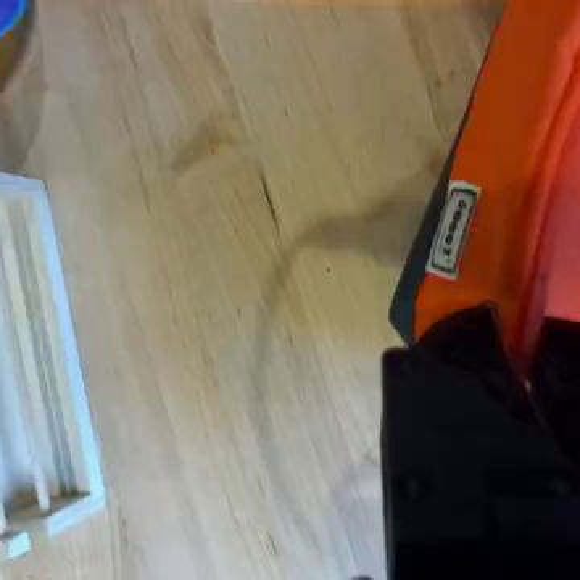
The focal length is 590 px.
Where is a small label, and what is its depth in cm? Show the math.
Position in the image: (458, 229)
Endpoints: (439, 277), (466, 182)
Size in pixels = √((466 - 439)² + (277 - 182)²) = 99 px
Actual size ≈ 3.8 cm
Depth = focal length × actual size / size in pixels = 590 × 3.8 / 99 = 22.6 cm
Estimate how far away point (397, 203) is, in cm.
28.0
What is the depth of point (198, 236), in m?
0.305
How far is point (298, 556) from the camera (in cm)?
29.6
